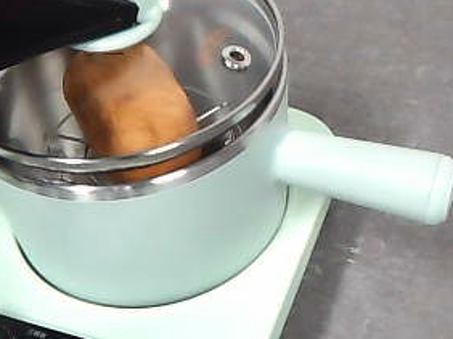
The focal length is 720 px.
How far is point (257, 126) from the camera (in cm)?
31.6
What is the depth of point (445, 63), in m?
0.552
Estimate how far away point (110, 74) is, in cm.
33.7
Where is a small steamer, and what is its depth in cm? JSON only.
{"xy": [146, 224], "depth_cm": 31.6}
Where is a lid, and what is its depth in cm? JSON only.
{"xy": [195, 24], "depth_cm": 36.7}
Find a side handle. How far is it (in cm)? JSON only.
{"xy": [370, 175], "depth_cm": 32.5}
